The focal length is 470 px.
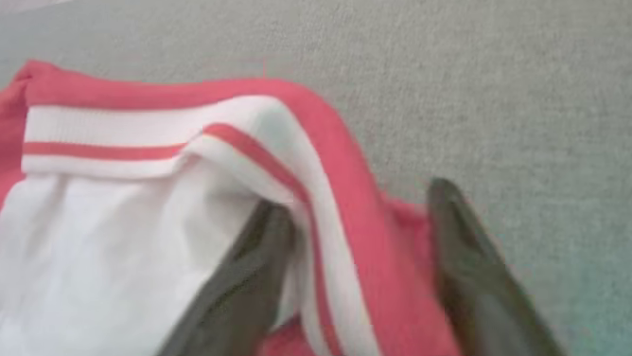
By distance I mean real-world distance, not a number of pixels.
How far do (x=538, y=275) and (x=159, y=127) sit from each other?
0.360ft

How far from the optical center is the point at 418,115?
0.171 meters

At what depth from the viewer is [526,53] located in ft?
0.571

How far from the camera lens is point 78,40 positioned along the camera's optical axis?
312 millimetres

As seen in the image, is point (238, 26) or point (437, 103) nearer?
point (437, 103)

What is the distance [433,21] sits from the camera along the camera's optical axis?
20.6cm

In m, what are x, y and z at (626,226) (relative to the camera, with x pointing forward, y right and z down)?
(0.124, 0.087, 0.014)

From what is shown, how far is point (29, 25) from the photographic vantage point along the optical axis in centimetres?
36.3

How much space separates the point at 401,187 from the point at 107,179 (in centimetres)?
8.8

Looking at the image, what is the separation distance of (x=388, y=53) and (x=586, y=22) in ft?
0.265

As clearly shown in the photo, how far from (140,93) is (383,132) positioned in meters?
0.084

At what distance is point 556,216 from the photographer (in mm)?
132

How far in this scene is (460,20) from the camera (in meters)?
0.200

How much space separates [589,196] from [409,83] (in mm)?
80

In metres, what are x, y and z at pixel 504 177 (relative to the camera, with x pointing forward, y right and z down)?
(0.145, 0.060, 0.000)

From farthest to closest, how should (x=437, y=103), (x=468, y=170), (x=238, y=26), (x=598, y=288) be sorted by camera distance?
1. (x=238, y=26)
2. (x=437, y=103)
3. (x=468, y=170)
4. (x=598, y=288)

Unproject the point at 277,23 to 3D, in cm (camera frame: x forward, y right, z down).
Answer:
(24.6, -2.0, -8.2)

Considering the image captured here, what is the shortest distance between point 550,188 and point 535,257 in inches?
0.92

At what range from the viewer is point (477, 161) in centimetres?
15.1

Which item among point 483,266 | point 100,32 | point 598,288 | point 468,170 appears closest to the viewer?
point 483,266

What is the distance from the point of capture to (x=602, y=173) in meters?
0.135

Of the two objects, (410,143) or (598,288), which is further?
(410,143)

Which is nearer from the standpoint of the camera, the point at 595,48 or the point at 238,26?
the point at 595,48
